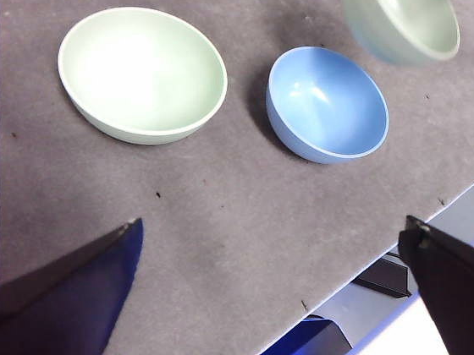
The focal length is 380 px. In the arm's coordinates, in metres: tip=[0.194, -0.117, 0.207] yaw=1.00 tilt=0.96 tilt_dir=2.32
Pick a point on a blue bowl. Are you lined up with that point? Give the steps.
Blue bowl: pixel (327, 104)
Where the gripper would land if lowered straight down: (187, 321)
Error right in the image ≈ 0.134 m
Error up in the image ≈ 0.238 m
Image right, in the arm's axes = (cos(yaw), sin(yaw)) = (cos(1.00), sin(1.00)) = (0.540, 0.841)
Image up, in the arm's axes = (-sin(yaw), cos(yaw)) = (-0.841, 0.540)
Move = error right * image right + error up * image up = 0.134 * (0.540, 0.841) + 0.238 * (-0.841, 0.540) = (-0.128, 0.241) m
Target = tip + move = (0.194, -0.117) + (-0.128, 0.241) = (0.066, 0.124) m
Distance to move = sqrt((-0.128)^2 + 0.241^2) = 0.273 m
Lined up (within 0.02 m)? 0.273 >= 0.02, so no
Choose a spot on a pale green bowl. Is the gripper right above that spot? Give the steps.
Pale green bowl: pixel (399, 6)
Where the gripper would land if lowered straight down: (187, 321)
Error right in the image ≈ 0.182 m
Error up in the image ≈ 0.313 m
Image right, in the arm's axes = (cos(yaw), sin(yaw)) = (cos(1.00), sin(1.00)) = (0.540, 0.841)
Image up, in the arm's axes = (-sin(yaw), cos(yaw)) = (-0.841, 0.540)
Move = error right * image right + error up * image up = 0.182 * (0.540, 0.841) + 0.313 * (-0.841, 0.540) = (-0.165, 0.322) m
Target = tip + move = (0.194, -0.117) + (-0.165, 0.322) = (0.029, 0.205) m
Distance to move = sqrt((-0.165)^2 + 0.322^2) = 0.362 m
Lined up (within 0.02 m)? 0.362 >= 0.02, so no
